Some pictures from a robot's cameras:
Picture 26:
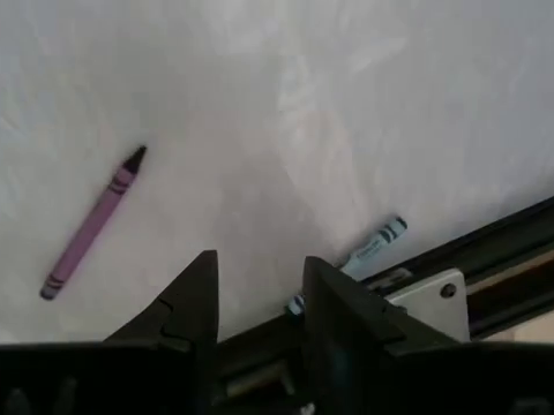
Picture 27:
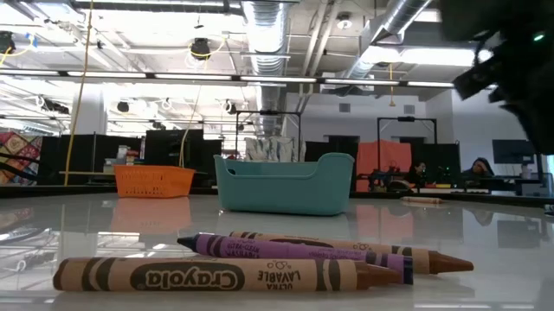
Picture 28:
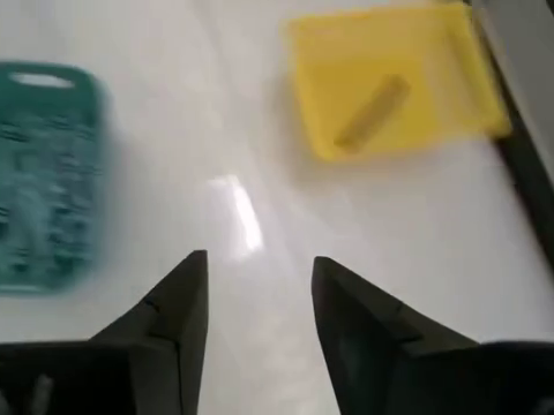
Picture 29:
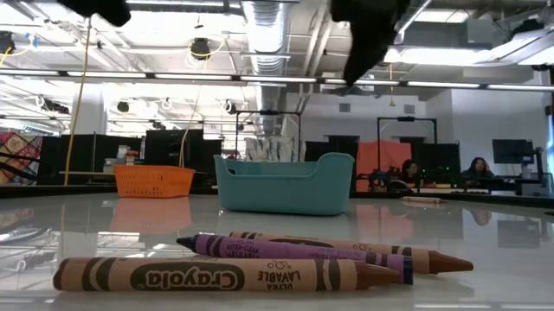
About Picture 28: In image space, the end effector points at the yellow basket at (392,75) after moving up.
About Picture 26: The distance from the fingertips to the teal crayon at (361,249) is 12.3 centimeters.
